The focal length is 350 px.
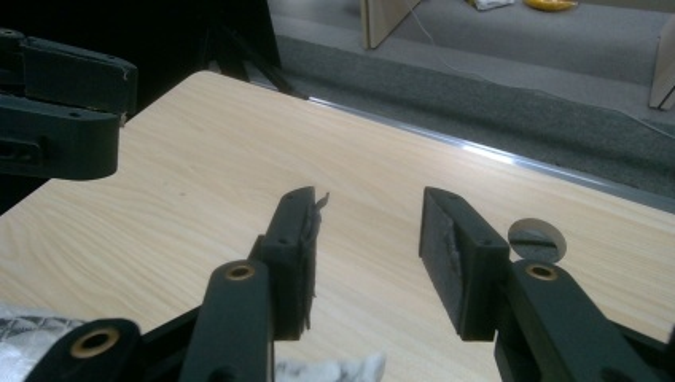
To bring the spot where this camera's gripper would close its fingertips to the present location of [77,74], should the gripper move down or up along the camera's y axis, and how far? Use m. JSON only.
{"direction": "up", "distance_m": 0.057}

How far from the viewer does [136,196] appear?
412mm

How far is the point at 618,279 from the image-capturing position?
28.7 centimetres

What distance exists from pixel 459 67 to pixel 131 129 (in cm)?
138.6

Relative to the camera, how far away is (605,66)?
55.25 inches

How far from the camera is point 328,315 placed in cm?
29.8

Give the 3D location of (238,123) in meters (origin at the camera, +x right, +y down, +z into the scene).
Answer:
(-0.135, -0.092, 0.473)

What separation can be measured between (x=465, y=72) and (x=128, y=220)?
145.3 centimetres

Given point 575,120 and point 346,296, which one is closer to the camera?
point 346,296

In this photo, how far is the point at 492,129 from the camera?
1.268 meters

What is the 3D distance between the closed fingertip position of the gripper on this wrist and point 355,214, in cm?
24.8

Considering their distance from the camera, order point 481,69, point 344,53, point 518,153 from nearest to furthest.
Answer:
point 518,153 → point 481,69 → point 344,53

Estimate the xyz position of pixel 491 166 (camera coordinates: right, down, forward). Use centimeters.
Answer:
(16.9, -2.7, 37.8)

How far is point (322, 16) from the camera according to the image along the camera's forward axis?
1939 millimetres

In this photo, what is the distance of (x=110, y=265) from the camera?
357 millimetres

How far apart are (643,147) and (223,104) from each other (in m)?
1.341

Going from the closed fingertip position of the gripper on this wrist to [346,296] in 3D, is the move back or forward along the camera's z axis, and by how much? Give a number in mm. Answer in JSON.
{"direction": "forward", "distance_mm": 194}

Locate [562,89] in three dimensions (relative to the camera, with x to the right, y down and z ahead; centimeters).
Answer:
(88.5, -39.5, 134.6)

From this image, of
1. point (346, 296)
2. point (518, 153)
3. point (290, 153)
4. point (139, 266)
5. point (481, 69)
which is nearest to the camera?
point (346, 296)

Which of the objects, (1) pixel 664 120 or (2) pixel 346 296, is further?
(1) pixel 664 120

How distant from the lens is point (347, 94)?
4.917 ft

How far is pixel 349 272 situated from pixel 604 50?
175.2 cm

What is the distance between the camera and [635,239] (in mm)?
307

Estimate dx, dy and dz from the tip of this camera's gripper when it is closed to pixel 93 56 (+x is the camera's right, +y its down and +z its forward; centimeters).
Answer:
(-11.5, -6.5, 3.7)

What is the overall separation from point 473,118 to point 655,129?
0.586 metres

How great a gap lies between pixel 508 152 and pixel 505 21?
877 millimetres
